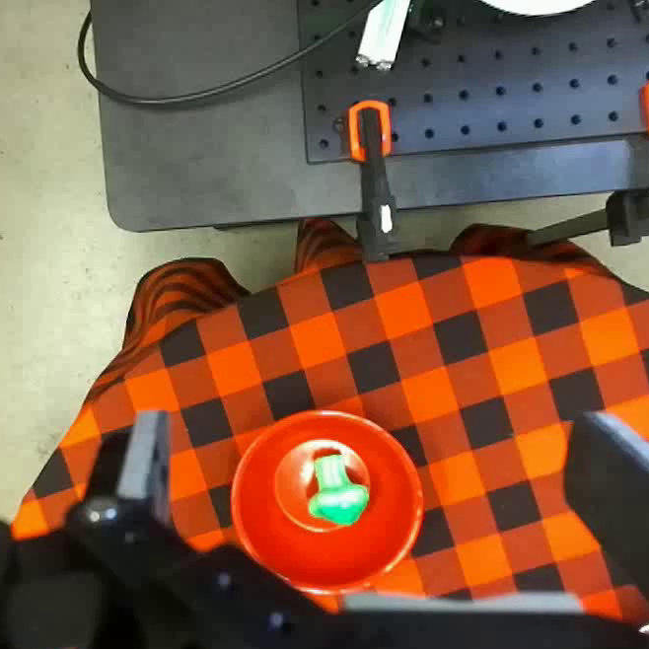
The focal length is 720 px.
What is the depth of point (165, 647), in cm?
9.7
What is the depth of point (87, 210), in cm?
147.9
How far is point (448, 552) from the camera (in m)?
0.681
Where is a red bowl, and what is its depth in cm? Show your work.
Location: (330, 558)
Edges: (249, 448), (408, 553)
Apparent size = sqrt((408 - 249)^2 + (553 - 448)^2) = 191 px
True size: about 16.7 cm
Depth = focal length * true size / apparent size = 720 * 16.7 / 191 = 63.0 cm
